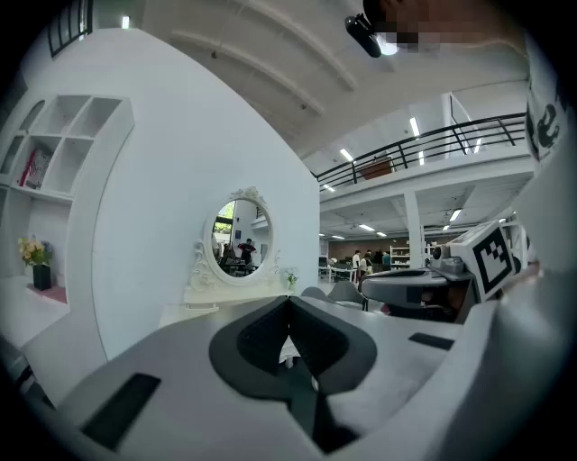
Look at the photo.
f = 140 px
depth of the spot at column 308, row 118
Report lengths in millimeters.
3779
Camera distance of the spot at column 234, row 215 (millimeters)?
942
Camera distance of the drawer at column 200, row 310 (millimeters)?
629
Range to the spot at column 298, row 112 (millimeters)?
3610
